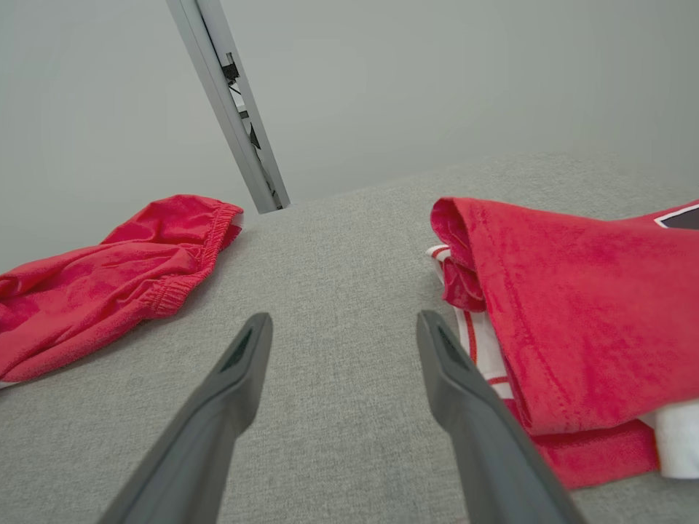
[request] Give an estimate of the distance between pixel (x=676, y=89) and the shorts @ (x=93, y=284).
[reply] ~909 mm
[request] More than 1000 mm between the camera and pixel (x=162, y=126)?
[reply] no
[request] Hey, which is nearer the camera, the shorts @ (x=93, y=284) or the jersey @ (x=602, y=291)?
[reply] the jersey
[request] Tell me which of pixel (x=111, y=343) and pixel (x=362, y=51) is more distant from the lens.
[reply] pixel (x=362, y=51)
[request] Does pixel (x=89, y=291) lie beyond 330 mm of the camera?
[reply] no
[request] I want to know how far pixel (x=243, y=491) is from the camera.
[reply] ~147 mm
[request] Find the distance between pixel (x=412, y=409) and the camera.
[reply] ~165 mm
[request] Estimate how far from the lens pixel (x=676, y=89) is.
[reply] ~641 mm
